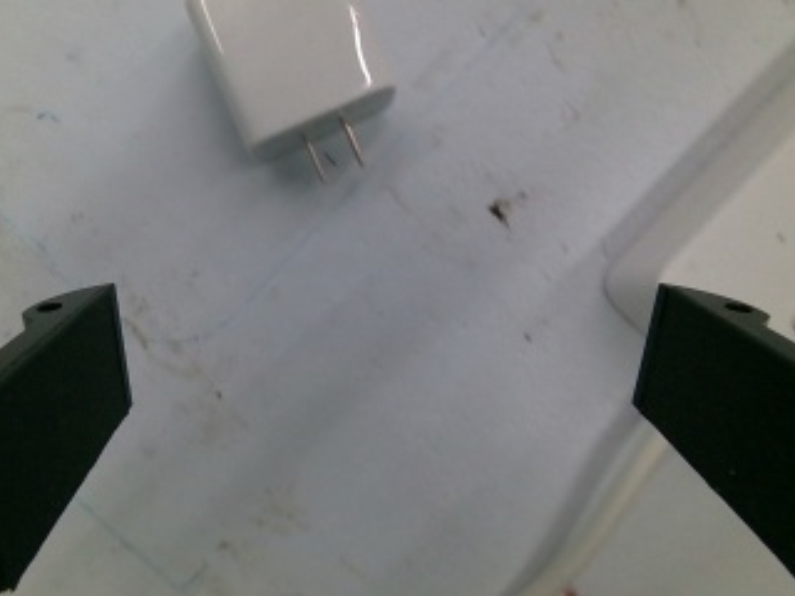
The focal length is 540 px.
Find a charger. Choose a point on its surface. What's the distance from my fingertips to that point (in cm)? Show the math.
Where the fingertips would meet: pixel (379, 333), depth ≈ 11.4 cm
Charger: pixel (299, 63), depth ≈ 14.8 cm
Forward = object depth − fingertip depth = 14.8 − 11.4 = 3.4 cm
Right of the fingertips ≈ -1.9 cm
Down from the fingertips ≈ -7.2 cm
Straight-line distance = √(forward² + right² + down²) = √(3.4² + (-1.9)² + (-7.2)²) = 8.2 cm
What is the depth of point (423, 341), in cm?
18.0
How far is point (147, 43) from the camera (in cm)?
17.8
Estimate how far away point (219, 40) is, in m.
0.148
